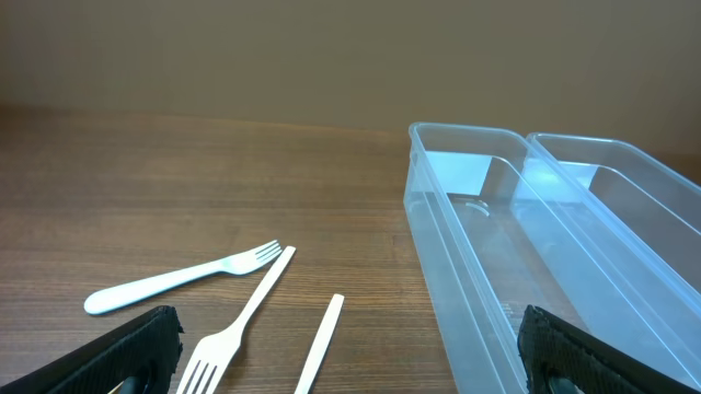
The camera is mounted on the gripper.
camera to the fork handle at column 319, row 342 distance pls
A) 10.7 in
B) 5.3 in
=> A) 10.7 in
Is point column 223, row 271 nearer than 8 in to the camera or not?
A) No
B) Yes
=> A) No
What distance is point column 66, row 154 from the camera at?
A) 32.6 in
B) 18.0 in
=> B) 18.0 in
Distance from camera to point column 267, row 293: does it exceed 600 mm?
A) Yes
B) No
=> B) No
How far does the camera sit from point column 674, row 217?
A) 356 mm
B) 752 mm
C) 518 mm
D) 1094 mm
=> A) 356 mm
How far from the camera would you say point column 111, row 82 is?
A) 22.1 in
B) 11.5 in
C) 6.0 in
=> A) 22.1 in
